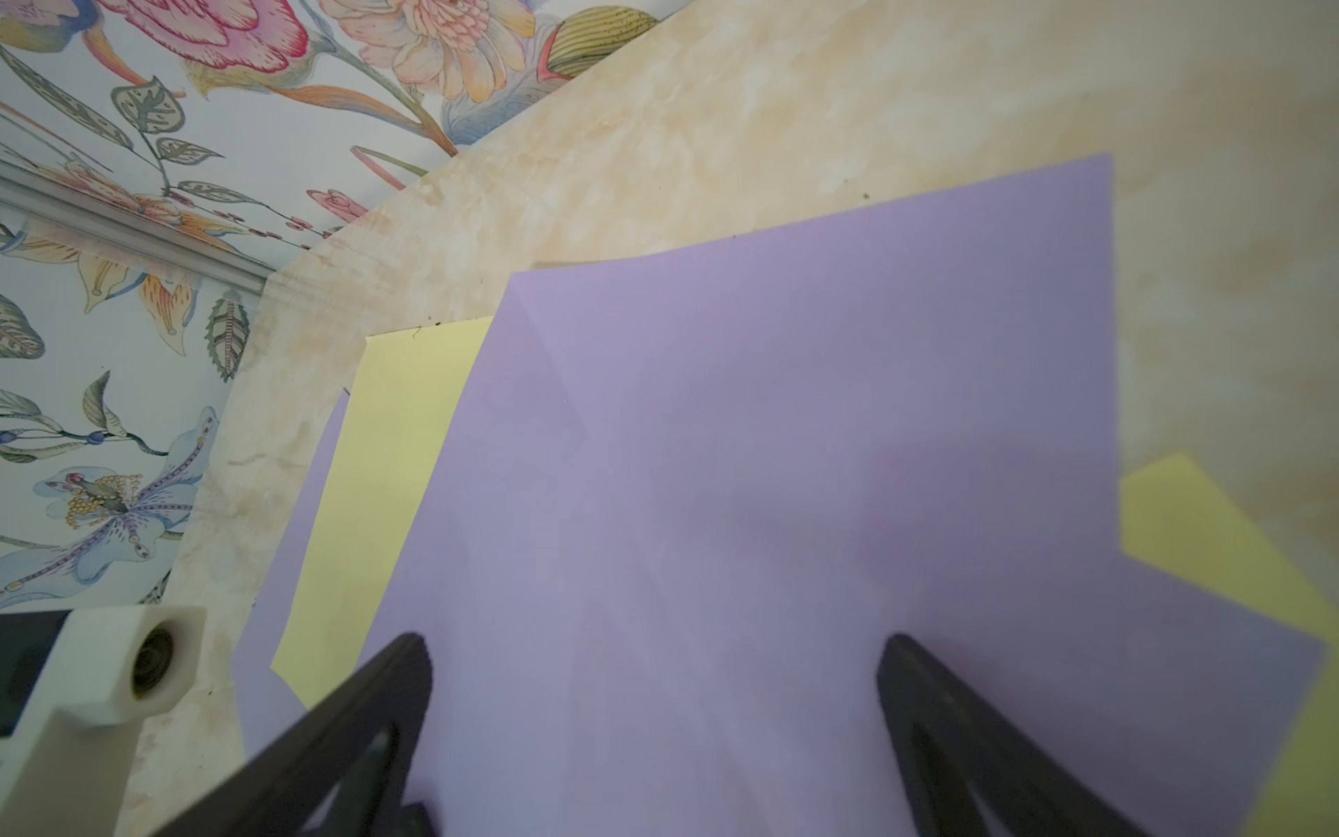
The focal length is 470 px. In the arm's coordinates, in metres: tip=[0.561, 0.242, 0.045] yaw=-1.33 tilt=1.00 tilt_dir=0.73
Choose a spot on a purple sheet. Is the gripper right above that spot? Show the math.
Purple sheet: at (778, 448)
Where the gripper would land: (719, 659)
Error right in the image ≈ 0.020 m
Error up in the image ≈ 0.045 m
Image right, in the arm's axes = (cos(yaw), sin(yaw)) = (cos(-1.33), sin(-1.33)) = (0.238, -0.971)
Image up, in the arm's axes = (-sin(yaw), cos(yaw)) = (0.971, 0.238)
Move = error right * image right + error up * image up = 0.020 * (0.238, -0.971) + 0.045 * (0.971, 0.238) = (0.048, -0.009) m
Goal = tip + move = (0.561, 0.242) + (0.048, -0.009) = (0.609, 0.233) m
Distance to move = sqrt(0.048^2 + (-0.009)^2) = 0.049 m
Lined up (within 0.02 m)? 0.049 >= 0.02, so no
